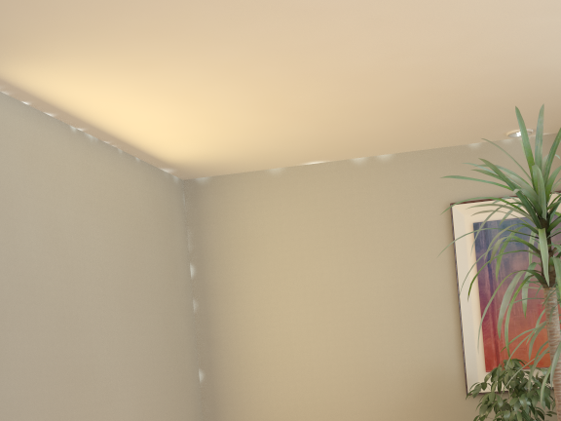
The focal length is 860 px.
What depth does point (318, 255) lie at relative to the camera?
26.4 feet

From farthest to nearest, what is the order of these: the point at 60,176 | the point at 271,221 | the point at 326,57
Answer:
1. the point at 271,221
2. the point at 60,176
3. the point at 326,57

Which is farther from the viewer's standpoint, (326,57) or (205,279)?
(205,279)

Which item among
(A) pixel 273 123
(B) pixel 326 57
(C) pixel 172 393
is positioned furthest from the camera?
(C) pixel 172 393

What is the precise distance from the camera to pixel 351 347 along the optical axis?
309 inches

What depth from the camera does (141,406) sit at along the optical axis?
272 inches

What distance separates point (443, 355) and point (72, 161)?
356 cm

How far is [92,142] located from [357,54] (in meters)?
2.39

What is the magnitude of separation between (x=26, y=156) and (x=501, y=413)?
3885mm

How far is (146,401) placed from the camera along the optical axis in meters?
7.00

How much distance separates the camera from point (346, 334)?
788 cm

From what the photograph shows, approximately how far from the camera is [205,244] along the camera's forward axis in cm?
837

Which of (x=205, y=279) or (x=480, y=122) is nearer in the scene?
(x=480, y=122)

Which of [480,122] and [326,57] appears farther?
[480,122]

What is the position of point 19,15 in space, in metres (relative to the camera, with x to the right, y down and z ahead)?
(-1.27, -0.94, 4.59)

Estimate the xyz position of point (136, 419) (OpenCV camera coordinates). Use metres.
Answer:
(-1.14, 1.65, 6.78)

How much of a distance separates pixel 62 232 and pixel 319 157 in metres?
2.68

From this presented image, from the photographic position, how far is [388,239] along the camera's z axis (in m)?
7.90

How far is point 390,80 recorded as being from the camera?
19.4 feet

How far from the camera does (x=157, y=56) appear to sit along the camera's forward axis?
5238 millimetres

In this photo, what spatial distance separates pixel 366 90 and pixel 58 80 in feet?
6.58

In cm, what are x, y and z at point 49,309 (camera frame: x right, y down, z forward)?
(-152, 66, 581)

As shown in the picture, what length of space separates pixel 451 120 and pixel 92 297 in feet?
10.2
